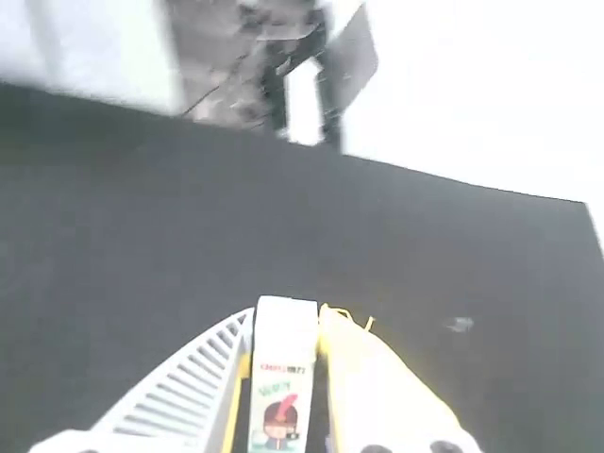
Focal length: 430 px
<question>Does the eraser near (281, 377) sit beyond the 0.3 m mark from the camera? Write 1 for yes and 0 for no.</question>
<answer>0</answer>
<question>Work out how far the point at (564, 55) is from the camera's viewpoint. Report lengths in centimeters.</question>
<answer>Approximately 60.9 cm.</answer>
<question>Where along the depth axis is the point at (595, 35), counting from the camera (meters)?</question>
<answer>The depth is 0.574 m.</answer>
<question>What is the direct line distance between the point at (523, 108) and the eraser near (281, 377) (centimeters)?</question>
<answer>68.5 cm</answer>
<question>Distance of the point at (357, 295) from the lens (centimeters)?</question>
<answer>38.8 cm or so.</answer>
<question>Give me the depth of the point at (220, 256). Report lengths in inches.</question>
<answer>About 13.8 in from the camera.</answer>
